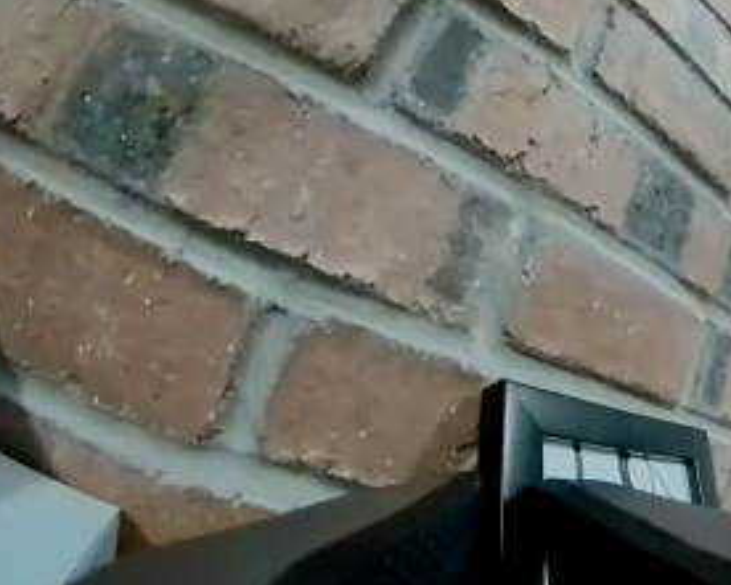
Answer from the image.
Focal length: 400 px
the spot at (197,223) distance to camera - 4.6 in
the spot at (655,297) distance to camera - 5.5 in
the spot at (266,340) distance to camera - 4.8 in
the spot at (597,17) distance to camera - 5.2 in
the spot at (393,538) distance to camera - 2.8 in
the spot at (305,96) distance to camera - 4.7 in
